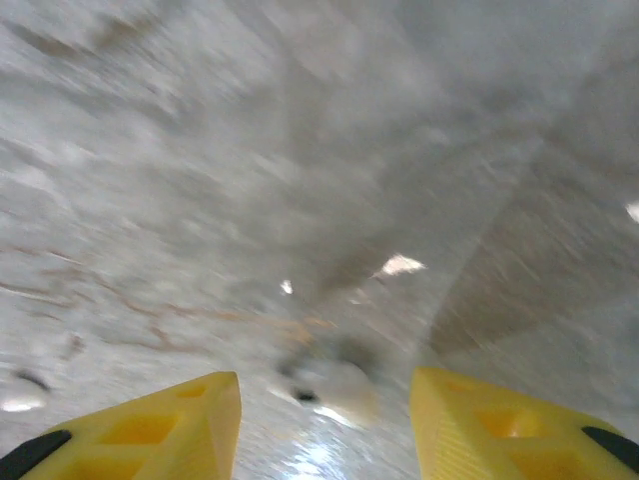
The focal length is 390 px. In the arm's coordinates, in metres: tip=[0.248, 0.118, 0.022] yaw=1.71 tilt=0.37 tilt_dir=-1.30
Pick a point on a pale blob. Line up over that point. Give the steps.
Pale blob: at (338, 388)
Spot straight below the gripper: (340, 354)
Offset right in the image ≈ 0.001 m
Offset up in the image ≈ -0.009 m
Image right, in the arm's axes = (cos(yaw), sin(yaw)) = (cos(1.71), sin(1.71)) = (-0.139, 0.990)
Image up, in the arm's axes = (-sin(yaw), cos(yaw)) = (-0.990, -0.139)
Move = offset right · image right + offset up · image up = 0.001 · (-0.139, 0.990) + (-0.009) · (-0.990, -0.139) = (0.009, 0.002) m
Target = tip + move = (0.248, 0.118) + (0.009, 0.002) = (0.257, 0.120) m
Distance to move = √(0.009² + 0.002²) = 0.009 m
Lined up to begin with (within 0.02 m)? 0.009 < 0.02, so yes
